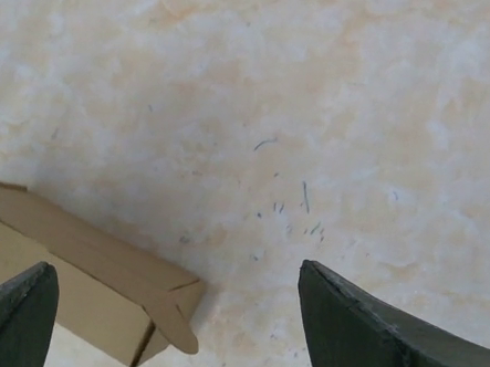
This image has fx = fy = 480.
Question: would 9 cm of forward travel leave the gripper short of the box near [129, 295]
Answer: no

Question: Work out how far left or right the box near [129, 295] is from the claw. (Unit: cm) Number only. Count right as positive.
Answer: -2.8

